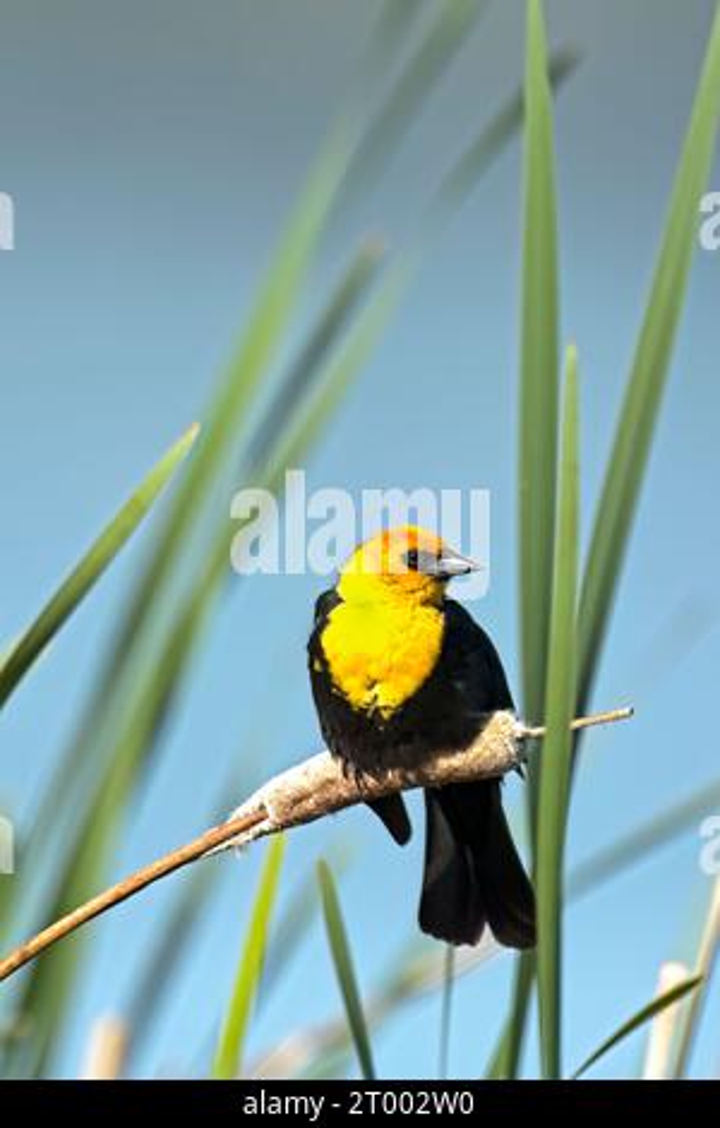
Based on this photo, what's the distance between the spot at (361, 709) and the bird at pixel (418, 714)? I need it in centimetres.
3.2 cm

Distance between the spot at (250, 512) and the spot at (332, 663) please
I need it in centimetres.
28.1 cm

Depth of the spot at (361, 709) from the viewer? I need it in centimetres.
99.5 cm

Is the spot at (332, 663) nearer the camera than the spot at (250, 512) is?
No

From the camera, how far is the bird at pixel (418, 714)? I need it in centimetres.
97.6 cm

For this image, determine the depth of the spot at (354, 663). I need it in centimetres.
99.5 cm

